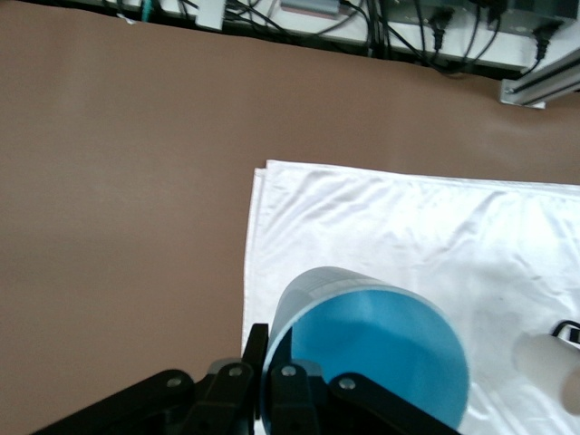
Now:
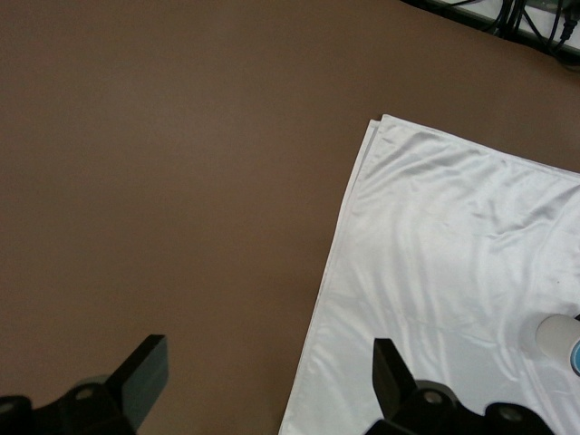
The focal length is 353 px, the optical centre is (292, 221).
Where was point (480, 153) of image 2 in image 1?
[382, 180]
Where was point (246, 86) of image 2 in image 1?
[108, 161]
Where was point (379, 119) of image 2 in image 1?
[264, 166]
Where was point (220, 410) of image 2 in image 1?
out of view
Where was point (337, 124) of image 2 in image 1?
[220, 181]
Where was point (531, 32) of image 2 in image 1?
[404, 47]
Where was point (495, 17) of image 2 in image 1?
[364, 39]
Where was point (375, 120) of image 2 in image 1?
[260, 169]
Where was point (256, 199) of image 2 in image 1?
[147, 283]
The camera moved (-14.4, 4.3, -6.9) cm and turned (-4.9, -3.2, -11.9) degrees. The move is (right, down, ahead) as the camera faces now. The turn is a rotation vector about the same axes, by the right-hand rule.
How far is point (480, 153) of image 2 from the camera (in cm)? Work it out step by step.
Same point in image 1: (382, 180)
Lens distortion: small
Corrected for the turn = (382, 180) rotated by (4.9, 3.2, 11.9) degrees = (414, 170)
Shift in x = 414 - 480 = -66 px
Pixels from centre = 414 - 292 = 122 px
Depth = (focal length * move right - pixels from centre * move ahead) / shift = (353 * (-14.4) - 122 * (-6.9)) / (-66) = (-5083.2 - (-841.8)) / (-66) = -4241.4 / (-66) = 64.3 cm
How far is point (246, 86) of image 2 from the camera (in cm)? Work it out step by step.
Same point in image 1: (108, 161)
Lens distortion: small
Corrected for the turn = (108, 161) rotated by (4.9, 3.2, 11.9) degrees = (148, 97)
Shift in x = 148 - 246 = -98 px
Pixels from centre = 148 - 292 = -144 px
Depth = (focal length * move right - pixels from centre * move ahead) / shift = (353 * (-14.4) - (-144) * (-6.9)) / (-98) = (-5083.2 - 993.6) / (-98) = -6076.8 / (-98) = 62.0 cm
